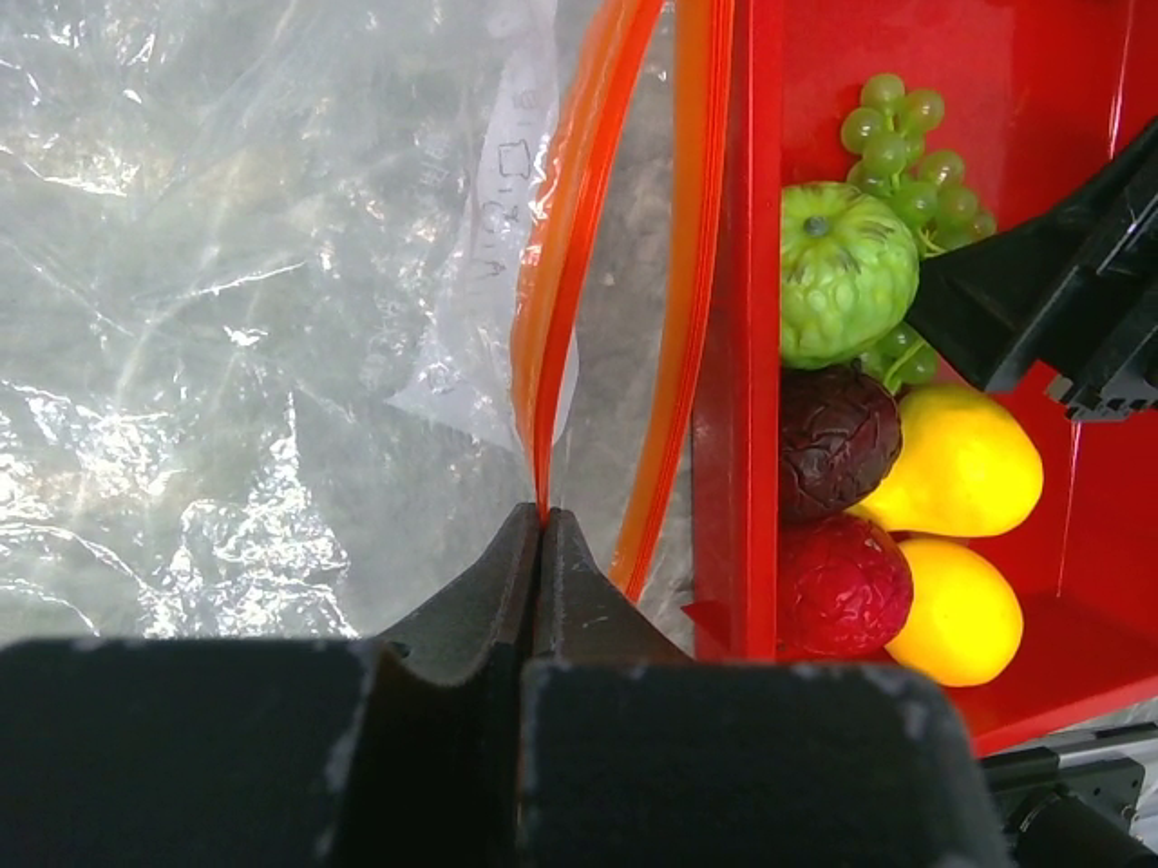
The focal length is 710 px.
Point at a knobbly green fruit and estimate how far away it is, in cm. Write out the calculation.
Position in the image: (851, 261)
Endpoints: (849, 185), (849, 358)
Apparent span = 358 - 185 = 173 px
Actual span ≈ 6.6 cm
Distance = focal length × actual span / apparent span = 710 × 6.6 / 173 = 27.1 cm
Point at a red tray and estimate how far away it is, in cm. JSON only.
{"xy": [1046, 85], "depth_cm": 35.4}
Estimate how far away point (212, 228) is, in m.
0.25
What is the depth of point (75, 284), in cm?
23.9
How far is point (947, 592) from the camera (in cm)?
33.2
